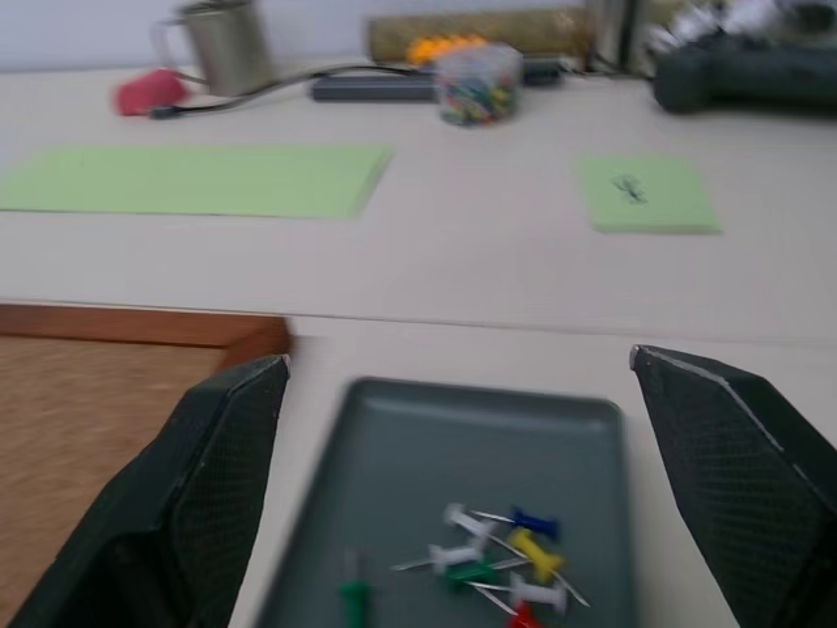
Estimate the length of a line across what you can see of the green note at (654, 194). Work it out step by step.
True span ≈ 7.0 cm
Edge pixels: (585, 194), (705, 194)
Span in pixels = 705 − 585 = 120 px
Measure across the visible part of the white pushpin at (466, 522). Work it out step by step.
True span ≈ 1.6 cm
Edge pixels: (445, 511), (491, 536)
Span in pixels = √((491 − 445)² + (536 − 511)²) = 52 px
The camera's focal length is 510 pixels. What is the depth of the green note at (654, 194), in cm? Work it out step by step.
Depth = focal length × true span / span in pixels = 510 × 7.0 / 120 = 29.8 cm
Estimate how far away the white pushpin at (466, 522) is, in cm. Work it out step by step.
Depth = focal length × true span / span in pixels = 510 × 1.6 / 52 = 15.7 cm
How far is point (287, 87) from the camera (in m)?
0.50
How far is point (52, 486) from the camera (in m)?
0.17
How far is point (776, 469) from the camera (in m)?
0.06
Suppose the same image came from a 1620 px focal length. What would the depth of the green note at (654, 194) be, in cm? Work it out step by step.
Depth = focal length × true span / span in pixels = 1620 × 7.0 / 120 = 94.5 cm
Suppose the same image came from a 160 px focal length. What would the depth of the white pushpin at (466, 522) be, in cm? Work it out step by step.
Depth = focal length × true span / span in pixels = 160 × 1.6 / 52 = 4.9 cm
